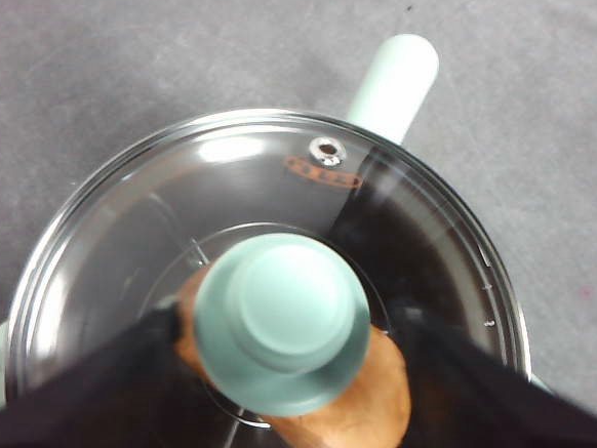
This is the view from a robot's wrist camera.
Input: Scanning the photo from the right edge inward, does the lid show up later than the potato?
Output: yes
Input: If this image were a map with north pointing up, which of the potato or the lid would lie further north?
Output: the lid
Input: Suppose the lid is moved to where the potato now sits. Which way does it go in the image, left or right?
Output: right
